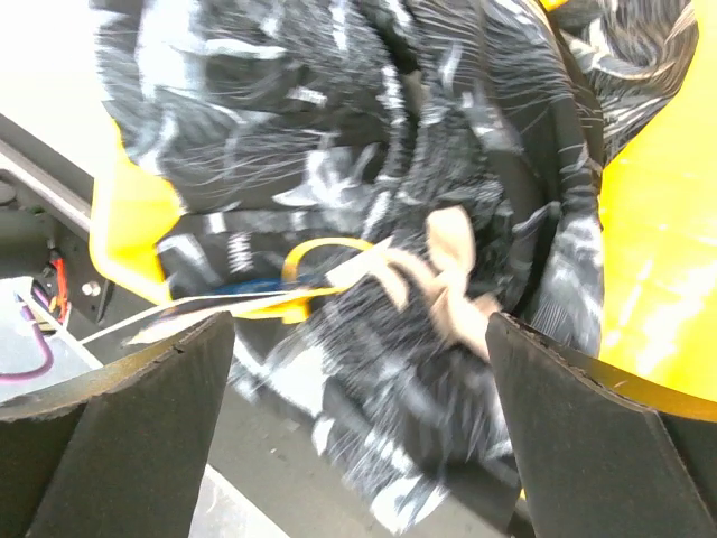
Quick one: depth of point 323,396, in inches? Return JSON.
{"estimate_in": 8.2}

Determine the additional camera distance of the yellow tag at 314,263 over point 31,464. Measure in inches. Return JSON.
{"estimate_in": 6.4}

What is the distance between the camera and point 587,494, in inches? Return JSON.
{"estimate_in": 3.3}

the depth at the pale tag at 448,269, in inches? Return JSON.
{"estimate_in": 7.5}

